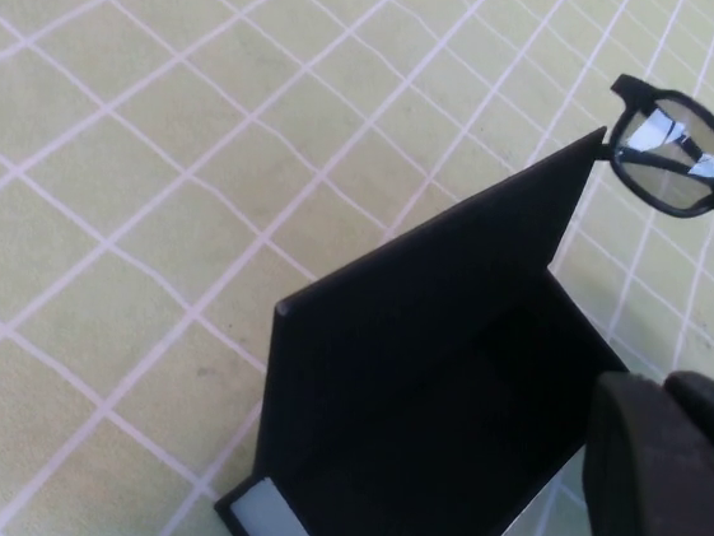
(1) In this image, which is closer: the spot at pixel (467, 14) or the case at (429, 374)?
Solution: The case at (429, 374)
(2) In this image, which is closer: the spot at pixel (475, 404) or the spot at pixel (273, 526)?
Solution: The spot at pixel (273, 526)
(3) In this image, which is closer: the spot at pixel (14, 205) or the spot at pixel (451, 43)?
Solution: The spot at pixel (14, 205)
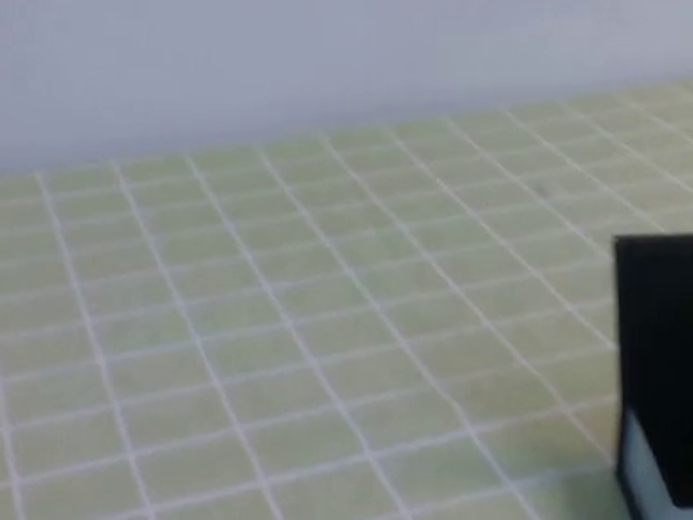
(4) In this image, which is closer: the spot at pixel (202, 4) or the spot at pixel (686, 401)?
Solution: The spot at pixel (686, 401)
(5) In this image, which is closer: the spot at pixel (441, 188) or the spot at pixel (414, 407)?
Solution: The spot at pixel (414, 407)
